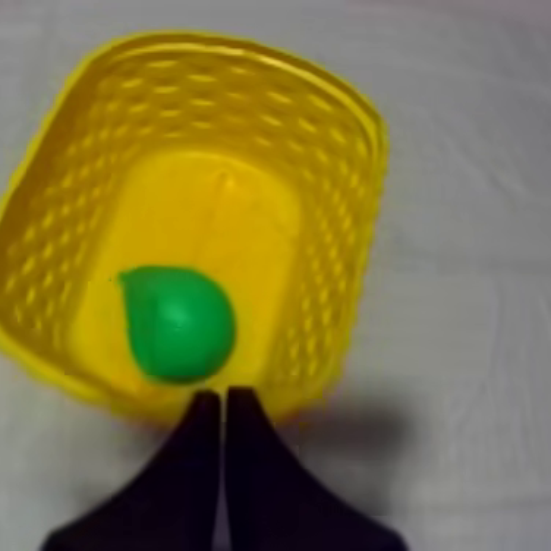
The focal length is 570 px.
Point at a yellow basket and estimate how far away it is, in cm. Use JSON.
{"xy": [202, 167], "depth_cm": 39.4}
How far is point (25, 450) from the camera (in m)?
0.320
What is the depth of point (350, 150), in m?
0.329
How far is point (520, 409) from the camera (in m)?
0.348
